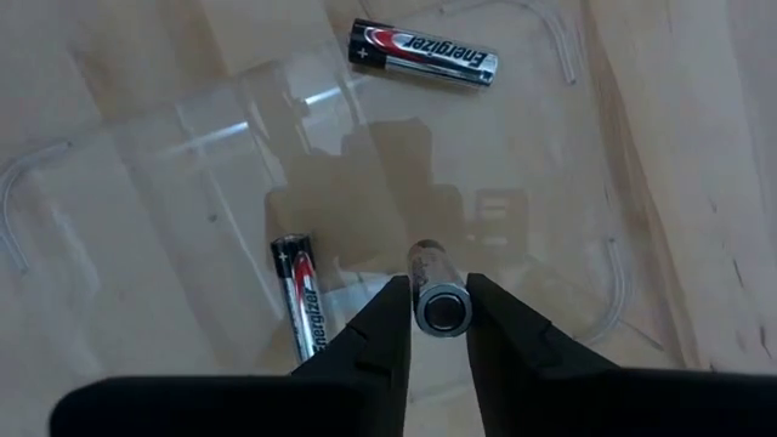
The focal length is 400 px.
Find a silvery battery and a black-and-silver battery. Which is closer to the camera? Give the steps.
Silvery battery: at (443, 305), depth ≈ 8.7 cm
Black-and-silver battery: at (300, 308), depth ≈ 14.7 cm
Comparison: 8.7 < 14.7
Closer to the camera: silvery battery
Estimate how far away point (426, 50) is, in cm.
12.7
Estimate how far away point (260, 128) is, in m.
0.146
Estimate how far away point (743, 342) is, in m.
0.163
